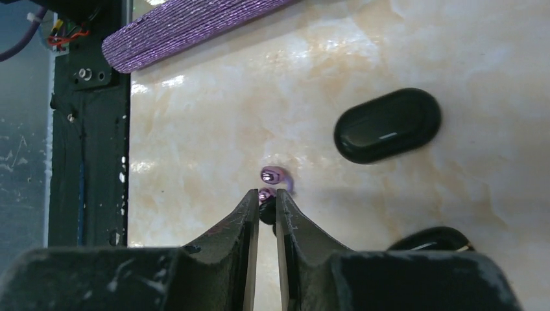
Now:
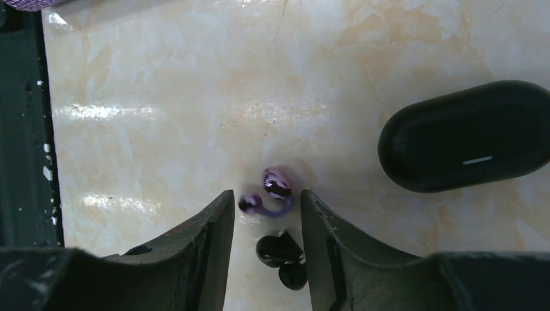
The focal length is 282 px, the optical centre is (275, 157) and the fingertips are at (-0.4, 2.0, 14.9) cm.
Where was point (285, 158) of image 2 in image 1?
[278, 153]
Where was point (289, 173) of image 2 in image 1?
[281, 163]
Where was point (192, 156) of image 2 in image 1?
[219, 157]
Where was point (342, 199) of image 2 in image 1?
[317, 178]
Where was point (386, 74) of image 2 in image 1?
[339, 92]
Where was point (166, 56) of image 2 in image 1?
[204, 93]
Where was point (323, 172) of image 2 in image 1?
[303, 159]
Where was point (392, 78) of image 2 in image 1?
[343, 95]
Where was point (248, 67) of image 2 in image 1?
[255, 96]
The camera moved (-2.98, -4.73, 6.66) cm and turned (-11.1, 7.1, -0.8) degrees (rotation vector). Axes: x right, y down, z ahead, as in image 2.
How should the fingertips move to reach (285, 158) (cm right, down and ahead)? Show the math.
Same point in image 1: (278, 153)
Lens distortion: small
Without the rotation = (278, 153) rotated by (11.1, -7.1, 0.8) degrees = (243, 97)
Shift in y = 97 − 158 = -61 px
Pixels from centre = 97 − 157 = -60 px
Depth = (focal length × move down − pixels from centre × move ahead) ÷ shift = (282 × (-4.73) − (-60) × 6.66) ÷ (-61) = (-1333.86 − (-399.6)) ÷ (-61) = -934.26 ÷ (-61) = 15.3 cm
Right of the camera = (x − centre x) × depth ÷ focal length = (285 − 275) × 15.3 ÷ 282 = 0.5 cm
Down from the camera = (y − centre y) × depth ÷ focal length = (158 − 157) × 15.3 ÷ 282 = 0.1 cm
From the fingertips = (right, down, depth) − fingertips = (0.5, 0.1, 15.3) − (-0.4, 2.0, 14.9) = (0.9, -1.9, 0.4) cm
If I closed now, would that point be between the fingertips? no
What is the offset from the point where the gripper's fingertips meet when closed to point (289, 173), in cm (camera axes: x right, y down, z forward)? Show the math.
Same point in image 1: (281, 163)
Lens distortion: small
Without the rotation = (281, 163) rotated by (11.1, -7.1, 0.8) degrees = (246, 108)
Shift in y = 108 − 173 = -65 px
Pixels from centre = 108 − 157 = -49 px
Depth = (focal length × move down − pixels from centre × move ahead) ÷ shift = (282 × (-4.73) − (-49) × 6.66) ÷ (-65) = (-1333.86 − (-326.34)) ÷ (-65) = -1007.52 ÷ (-65) = 15.5 cm
Right of the camera = (x − centre x) × depth ÷ focal length = (289 − 275) × 15.5 ÷ 282 = 0.8 cm
Down from the camera = (y − centre y) × depth ÷ focal length = (173 − 157) × 15.5 ÷ 282 = 0.9 cm
From the fingertips = (right, down, depth) − fingertips = (0.8, 0.9, 15.5) − (-0.4, 2.0, 14.9) = (1.2, -1.1, 0.6) cm
If I closed now, would that point be between the fingertips? maybe
